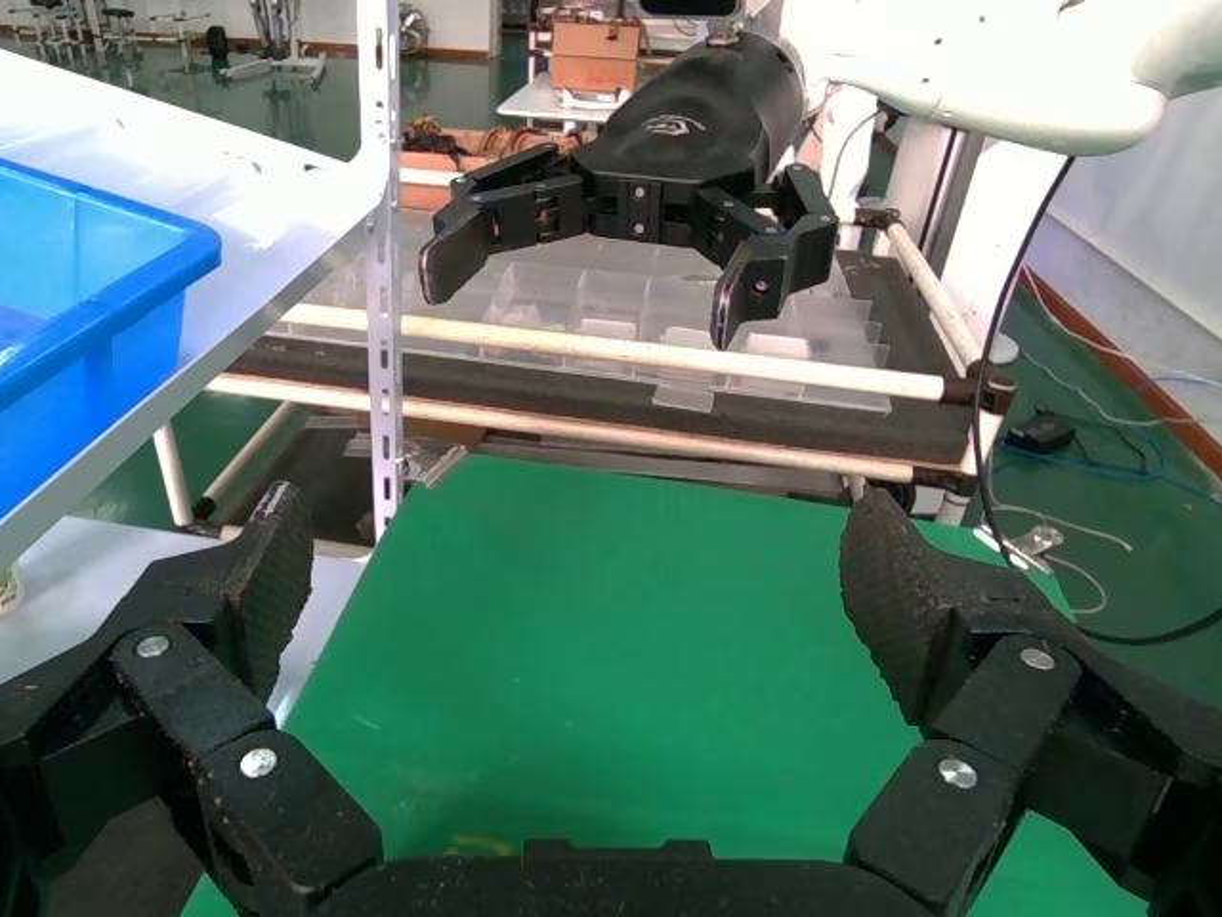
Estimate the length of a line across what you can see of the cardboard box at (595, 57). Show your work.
Physical span ≈ 31.8 cm
Opposite edges: (552, 57), (638, 57)
Span in the image = 638 - 552 = 86 px
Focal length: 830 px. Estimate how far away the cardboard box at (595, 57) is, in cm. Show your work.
Distance = focal length · physical span / span in the image = 830 · 31.8 / 86 = 306.9 cm
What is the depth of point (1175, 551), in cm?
229.0
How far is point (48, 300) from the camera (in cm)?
38.4
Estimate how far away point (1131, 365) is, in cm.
308.0
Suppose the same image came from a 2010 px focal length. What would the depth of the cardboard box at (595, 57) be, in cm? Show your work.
Distance = focal length · physical span / span in the image = 2010 · 31.8 / 86 = 743.2 cm
